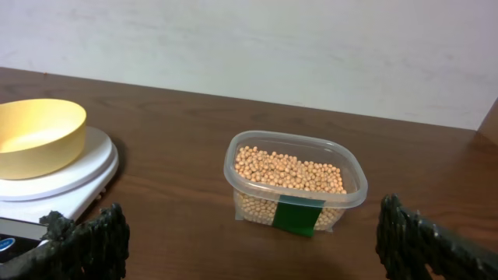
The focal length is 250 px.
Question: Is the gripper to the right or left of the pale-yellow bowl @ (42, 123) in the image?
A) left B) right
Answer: B

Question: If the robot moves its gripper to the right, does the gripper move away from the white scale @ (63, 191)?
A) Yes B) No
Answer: A

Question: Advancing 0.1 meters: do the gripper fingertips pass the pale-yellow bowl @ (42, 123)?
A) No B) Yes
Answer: A

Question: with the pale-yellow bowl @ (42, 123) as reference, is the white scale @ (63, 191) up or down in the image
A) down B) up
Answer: A

